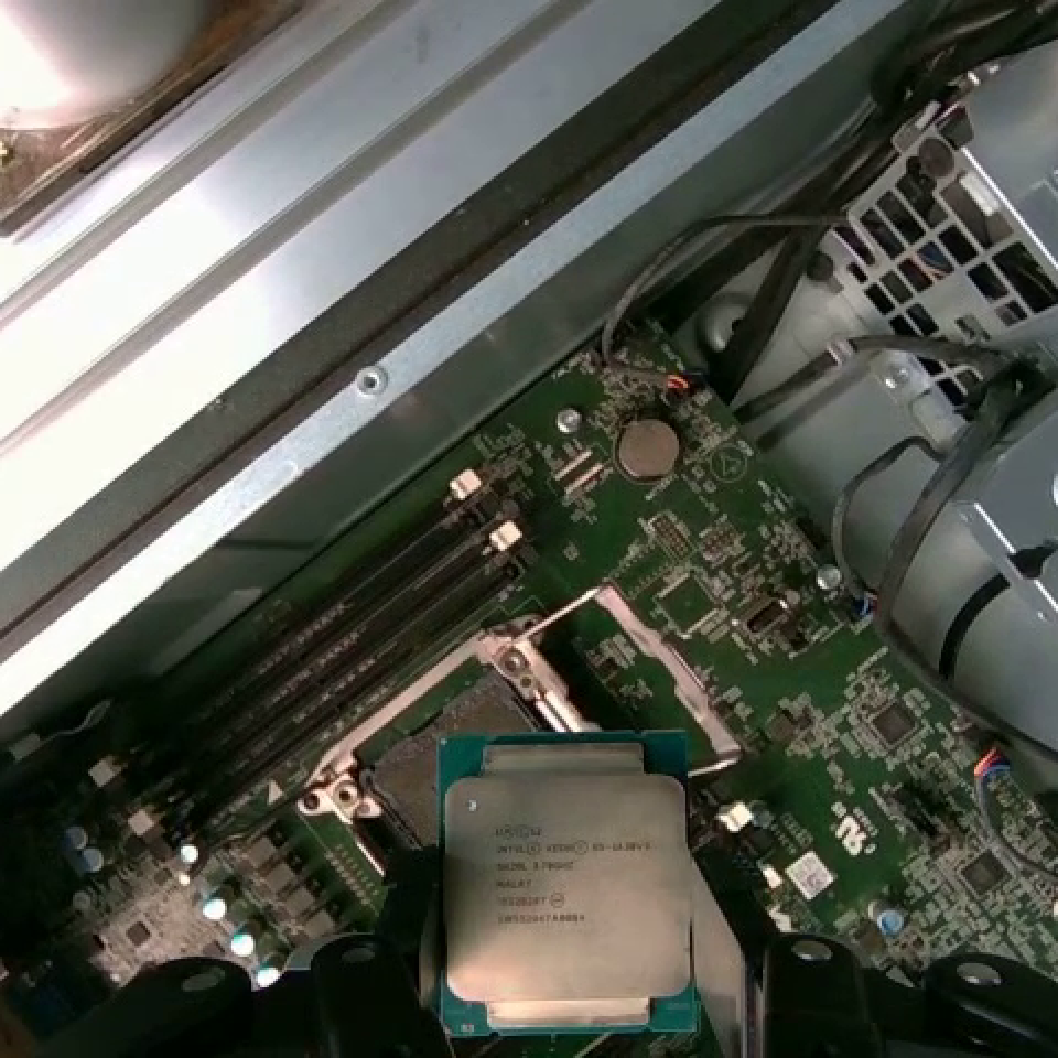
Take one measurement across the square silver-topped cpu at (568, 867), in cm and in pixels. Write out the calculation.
Physical span ≈ 3.8 cm
Edges: (568, 772), (568, 1003)
Apparent span = 1003 - 772 = 231 px
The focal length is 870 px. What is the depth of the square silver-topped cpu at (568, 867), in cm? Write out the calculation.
Distance from the camera = focal length × physical span / apparent span = 870 × 3.8 / 231 = 14.3 cm
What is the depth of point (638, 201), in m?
0.145
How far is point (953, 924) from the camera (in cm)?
28.9
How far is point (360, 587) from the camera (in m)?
0.290
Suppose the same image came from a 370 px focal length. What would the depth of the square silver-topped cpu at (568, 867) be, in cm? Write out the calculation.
Distance from the camera = focal length × physical span / apparent span = 370 × 3.8 / 231 = 6.1 cm
